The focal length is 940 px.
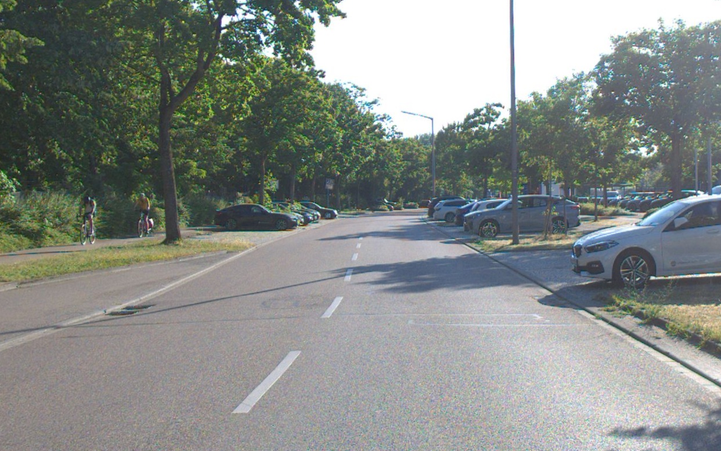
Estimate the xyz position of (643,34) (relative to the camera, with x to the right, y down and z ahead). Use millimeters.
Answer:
(10165, -6535, 32911)

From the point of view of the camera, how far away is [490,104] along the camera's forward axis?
53.1 m

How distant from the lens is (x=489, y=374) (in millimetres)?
8547

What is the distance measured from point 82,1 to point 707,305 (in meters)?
25.4

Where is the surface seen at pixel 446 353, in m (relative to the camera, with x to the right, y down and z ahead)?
(0.91, 1.28, 9.87)

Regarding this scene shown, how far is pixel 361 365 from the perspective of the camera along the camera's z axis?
9.19 meters

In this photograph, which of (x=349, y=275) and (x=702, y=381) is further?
(x=349, y=275)

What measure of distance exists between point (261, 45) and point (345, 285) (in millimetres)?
14883

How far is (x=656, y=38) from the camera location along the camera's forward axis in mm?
35390

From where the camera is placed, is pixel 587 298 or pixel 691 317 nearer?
pixel 691 317

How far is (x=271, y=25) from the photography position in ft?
106

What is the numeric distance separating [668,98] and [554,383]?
27.4 m

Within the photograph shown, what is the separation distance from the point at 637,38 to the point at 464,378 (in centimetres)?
2741

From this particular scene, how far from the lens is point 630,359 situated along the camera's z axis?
923 centimetres

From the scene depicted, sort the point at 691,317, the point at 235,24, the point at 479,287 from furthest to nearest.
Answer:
the point at 235,24, the point at 479,287, the point at 691,317

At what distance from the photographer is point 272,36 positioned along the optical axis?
31.6 metres

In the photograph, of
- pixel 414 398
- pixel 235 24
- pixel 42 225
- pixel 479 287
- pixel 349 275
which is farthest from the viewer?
pixel 42 225

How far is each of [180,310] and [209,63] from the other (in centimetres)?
1951

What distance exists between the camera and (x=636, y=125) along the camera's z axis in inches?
1452

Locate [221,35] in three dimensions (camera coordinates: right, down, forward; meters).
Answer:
(-5.03, -6.57, 34.32)

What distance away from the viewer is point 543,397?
24.3ft

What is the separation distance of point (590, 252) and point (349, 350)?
743cm

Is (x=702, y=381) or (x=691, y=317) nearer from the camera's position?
(x=702, y=381)
